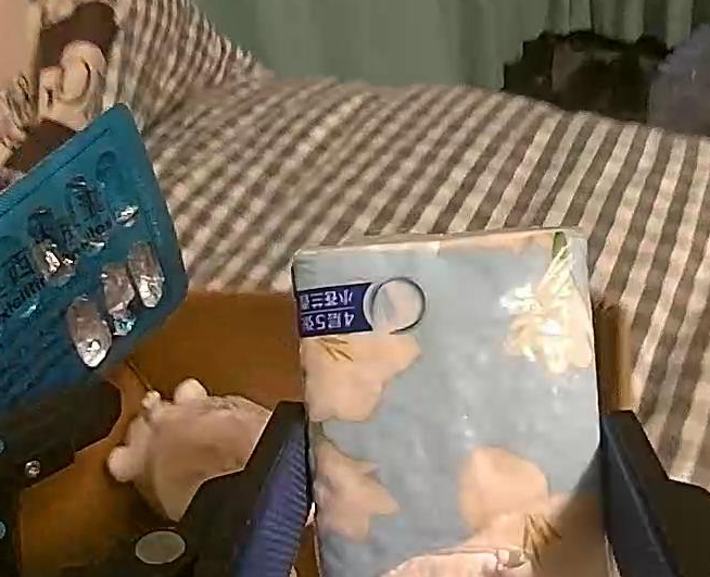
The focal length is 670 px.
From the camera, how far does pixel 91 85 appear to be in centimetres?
39.9

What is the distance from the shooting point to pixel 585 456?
0.103 m

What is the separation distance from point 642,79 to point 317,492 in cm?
188.9

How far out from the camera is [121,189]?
169 millimetres

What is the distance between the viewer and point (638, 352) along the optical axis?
301 millimetres

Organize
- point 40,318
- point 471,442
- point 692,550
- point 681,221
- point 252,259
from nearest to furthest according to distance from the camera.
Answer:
point 692,550, point 471,442, point 40,318, point 681,221, point 252,259

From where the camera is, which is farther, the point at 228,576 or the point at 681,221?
the point at 681,221

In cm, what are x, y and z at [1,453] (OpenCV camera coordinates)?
(-8.3, 3.8, 13.7)

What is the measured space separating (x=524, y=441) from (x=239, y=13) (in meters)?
0.989

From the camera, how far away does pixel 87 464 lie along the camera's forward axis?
0.270 m

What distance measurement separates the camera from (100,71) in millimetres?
409

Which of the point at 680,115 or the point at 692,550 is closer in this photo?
the point at 692,550

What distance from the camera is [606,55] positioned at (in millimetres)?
1821

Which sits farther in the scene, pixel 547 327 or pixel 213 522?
pixel 547 327

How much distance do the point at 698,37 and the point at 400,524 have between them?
1.773 m

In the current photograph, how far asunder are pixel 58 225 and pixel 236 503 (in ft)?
0.317

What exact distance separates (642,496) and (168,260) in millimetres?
145

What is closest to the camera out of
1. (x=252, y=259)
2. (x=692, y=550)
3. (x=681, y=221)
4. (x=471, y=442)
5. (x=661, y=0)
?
(x=692, y=550)

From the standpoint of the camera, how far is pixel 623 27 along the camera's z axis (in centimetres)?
187.4

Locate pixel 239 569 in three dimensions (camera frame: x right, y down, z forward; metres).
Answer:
(-0.015, 0.034, 0.076)

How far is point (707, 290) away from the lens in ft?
1.031

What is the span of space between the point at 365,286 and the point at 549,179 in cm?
31.4

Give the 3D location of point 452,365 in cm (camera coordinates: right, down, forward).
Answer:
(1.5, 1.2, 10.7)
